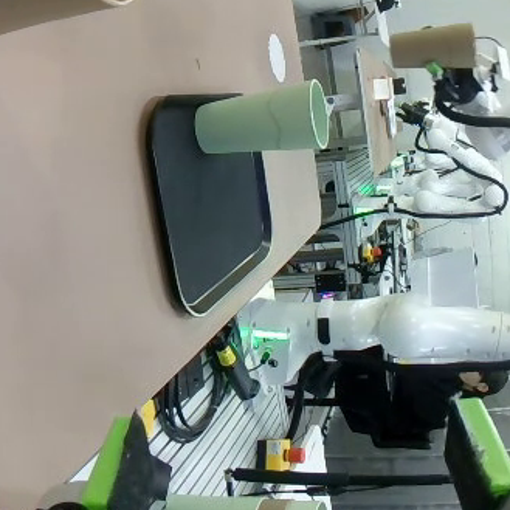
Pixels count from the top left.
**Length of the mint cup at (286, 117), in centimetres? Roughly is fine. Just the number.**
17

